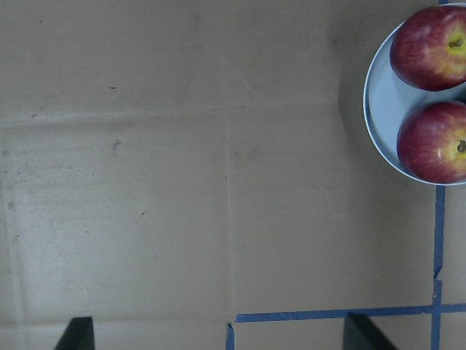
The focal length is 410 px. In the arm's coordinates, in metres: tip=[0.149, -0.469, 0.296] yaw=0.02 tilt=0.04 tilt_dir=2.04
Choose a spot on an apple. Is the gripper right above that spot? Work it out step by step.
Apple: at (427, 51)
Going straight down, the gripper lands at: (204, 212)
Offset right in the picture ≈ 0.202 m
Offset up in the picture ≈ 0.152 m
Picture right, in the arm's axes = (cos(yaw), sin(yaw)) = (cos(0.02), sin(0.02)) = (1.000, 0.020)
Picture up, in the arm's axes = (-sin(yaw), cos(yaw)) = (-0.020, 1.000)
Move = offset right · picture right + offset up · picture up = 0.202 · (1.000, 0.020) + 0.152 · (-0.020, 1.000) = (0.199, 0.156) m
New position = tip + move = (0.149, -0.469) + (0.199, 0.156) = (0.348, -0.313) m
Length of the move = √(0.199² + 0.156²) = 0.253 m
Lined up (within 0.02 m)? 0.253 ≥ 0.02, so no
